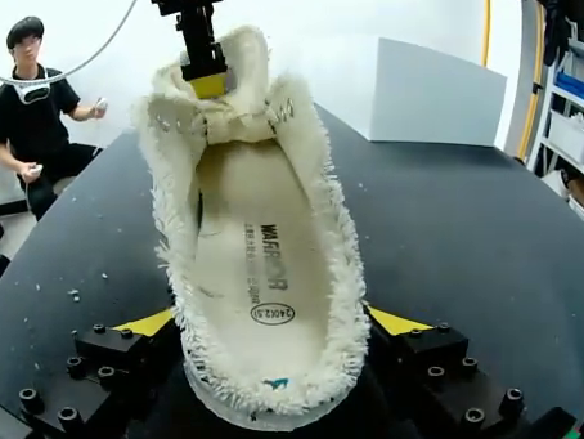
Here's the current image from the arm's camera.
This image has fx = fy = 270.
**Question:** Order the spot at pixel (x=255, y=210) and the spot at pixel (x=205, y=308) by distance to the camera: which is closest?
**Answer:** spot at pixel (x=205, y=308)

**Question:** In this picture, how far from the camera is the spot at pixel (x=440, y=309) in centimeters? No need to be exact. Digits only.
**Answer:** 13

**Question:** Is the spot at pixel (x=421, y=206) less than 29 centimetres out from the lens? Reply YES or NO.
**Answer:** YES

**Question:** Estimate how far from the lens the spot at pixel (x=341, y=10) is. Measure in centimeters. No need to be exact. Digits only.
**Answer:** 112

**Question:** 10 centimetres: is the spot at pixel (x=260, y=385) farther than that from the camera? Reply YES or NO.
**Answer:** NO

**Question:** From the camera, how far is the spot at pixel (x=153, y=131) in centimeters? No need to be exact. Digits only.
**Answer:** 10

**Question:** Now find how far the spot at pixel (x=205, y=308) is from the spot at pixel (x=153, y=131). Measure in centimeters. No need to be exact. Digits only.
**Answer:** 8

